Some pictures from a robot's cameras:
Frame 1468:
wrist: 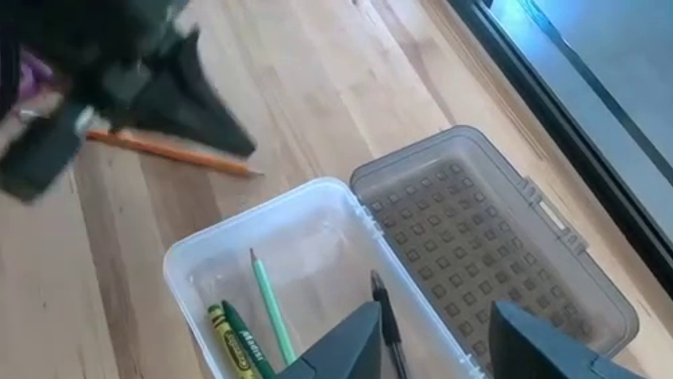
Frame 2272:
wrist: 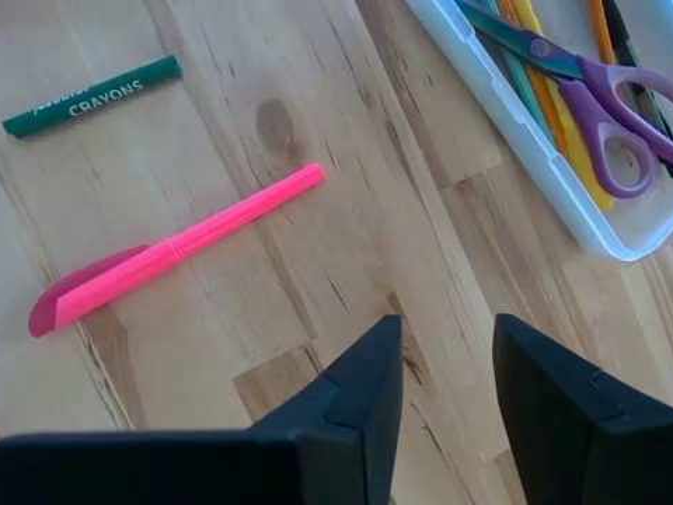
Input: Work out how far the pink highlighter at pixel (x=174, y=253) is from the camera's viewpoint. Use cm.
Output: Approximately 19.9 cm.
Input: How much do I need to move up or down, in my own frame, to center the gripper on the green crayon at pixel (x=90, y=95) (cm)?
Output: About 5.1 cm up.
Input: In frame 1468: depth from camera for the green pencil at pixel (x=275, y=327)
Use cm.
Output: The camera is 28.9 cm from the green pencil at pixel (x=275, y=327).
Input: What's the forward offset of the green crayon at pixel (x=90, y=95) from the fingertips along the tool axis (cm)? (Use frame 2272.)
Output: 11.2 cm from the fingertips.
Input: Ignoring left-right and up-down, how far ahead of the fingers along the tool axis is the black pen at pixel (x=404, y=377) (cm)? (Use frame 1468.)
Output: That'd be 14.1 cm.
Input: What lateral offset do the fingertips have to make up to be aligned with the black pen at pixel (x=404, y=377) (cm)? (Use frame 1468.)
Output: Something like 0.5 cm to the left.
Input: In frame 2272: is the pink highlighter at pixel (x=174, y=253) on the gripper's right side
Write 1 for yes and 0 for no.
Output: 0
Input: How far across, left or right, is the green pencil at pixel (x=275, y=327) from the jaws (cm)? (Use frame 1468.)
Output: About 8.9 cm to the left, I think.
